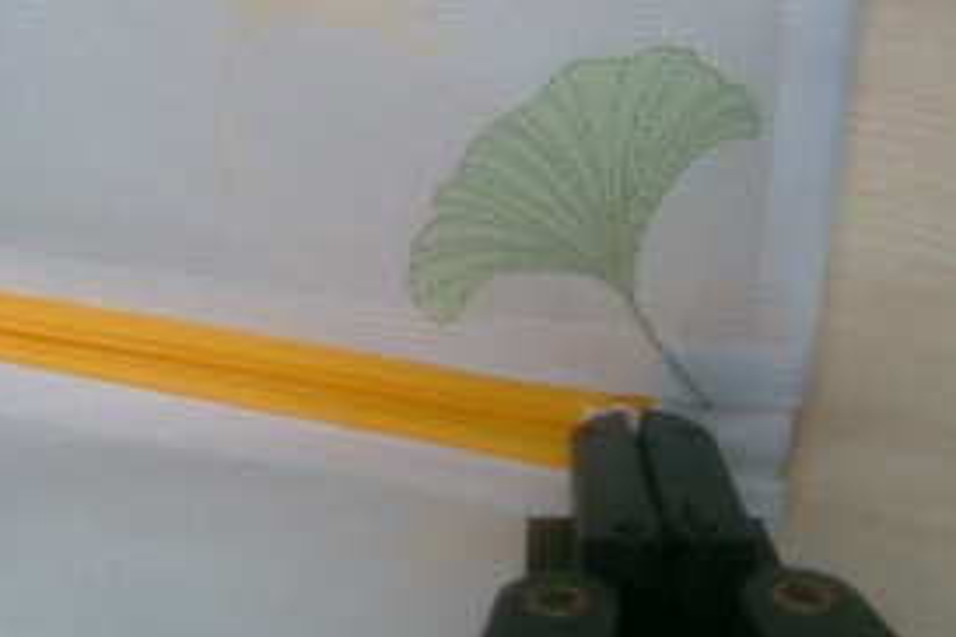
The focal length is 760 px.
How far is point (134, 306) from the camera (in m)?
0.15
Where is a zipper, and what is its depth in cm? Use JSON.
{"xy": [208, 362], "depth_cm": 14.4}
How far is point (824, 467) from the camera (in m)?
0.12
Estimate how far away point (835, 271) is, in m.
0.11
